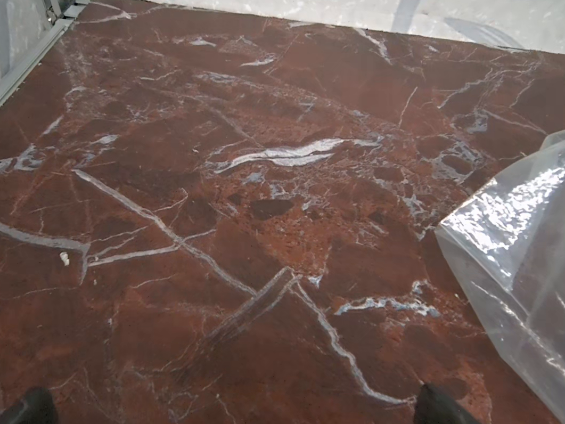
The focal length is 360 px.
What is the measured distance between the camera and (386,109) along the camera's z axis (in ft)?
0.989

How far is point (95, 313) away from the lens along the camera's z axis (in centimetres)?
16.9

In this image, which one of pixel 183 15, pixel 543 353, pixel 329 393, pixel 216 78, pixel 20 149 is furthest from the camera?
pixel 183 15

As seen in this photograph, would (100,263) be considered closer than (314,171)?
Yes

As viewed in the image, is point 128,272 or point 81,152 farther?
point 81,152

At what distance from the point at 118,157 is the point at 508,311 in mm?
243

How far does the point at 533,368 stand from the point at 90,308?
8.63 inches

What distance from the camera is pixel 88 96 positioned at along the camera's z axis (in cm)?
25.9

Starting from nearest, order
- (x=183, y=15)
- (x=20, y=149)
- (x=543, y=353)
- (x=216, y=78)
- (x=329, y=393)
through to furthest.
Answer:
(x=329, y=393) → (x=543, y=353) → (x=20, y=149) → (x=216, y=78) → (x=183, y=15)

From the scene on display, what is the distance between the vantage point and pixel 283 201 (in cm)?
22.9

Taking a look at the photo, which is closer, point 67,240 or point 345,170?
point 67,240

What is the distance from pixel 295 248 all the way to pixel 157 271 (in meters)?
0.079

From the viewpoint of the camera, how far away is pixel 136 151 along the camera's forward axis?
0.234 metres

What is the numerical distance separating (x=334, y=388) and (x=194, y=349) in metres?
0.067

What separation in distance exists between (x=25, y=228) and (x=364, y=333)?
0.632 ft

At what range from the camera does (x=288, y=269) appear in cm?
20.2

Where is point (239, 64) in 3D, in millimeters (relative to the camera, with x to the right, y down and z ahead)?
(-40, -122, 311)

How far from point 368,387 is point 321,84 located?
0.223 metres

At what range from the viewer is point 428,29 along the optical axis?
41.4 centimetres

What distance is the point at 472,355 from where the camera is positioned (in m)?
0.192

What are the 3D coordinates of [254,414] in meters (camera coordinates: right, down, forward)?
(-0.013, 0.082, 0.158)

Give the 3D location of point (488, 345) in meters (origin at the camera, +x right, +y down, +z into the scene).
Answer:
(0.101, 0.062, 0.197)

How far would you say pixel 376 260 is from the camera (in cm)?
21.6
